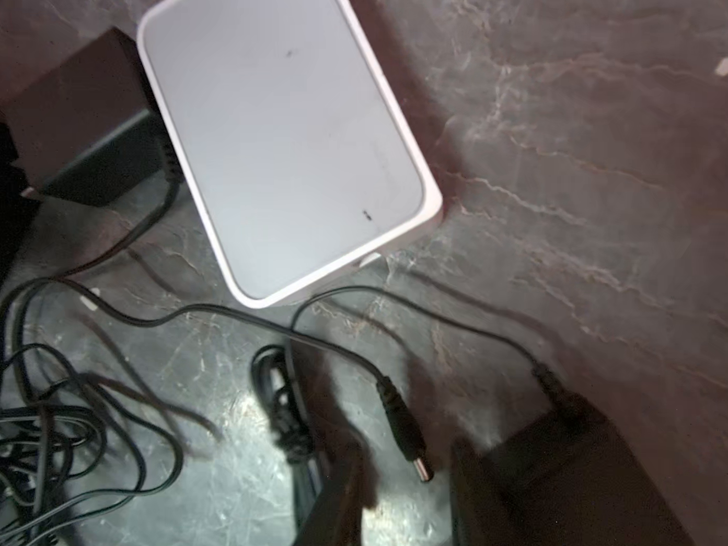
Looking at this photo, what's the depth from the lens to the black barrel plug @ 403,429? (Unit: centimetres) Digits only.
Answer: 11.7
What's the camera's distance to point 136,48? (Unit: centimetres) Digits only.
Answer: 12.7
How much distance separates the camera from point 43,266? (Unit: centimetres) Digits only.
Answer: 15.9
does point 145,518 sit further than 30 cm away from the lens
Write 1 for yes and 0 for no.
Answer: 0
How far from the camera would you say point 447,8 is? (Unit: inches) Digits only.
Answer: 4.8
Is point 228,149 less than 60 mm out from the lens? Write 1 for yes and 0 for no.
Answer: 0
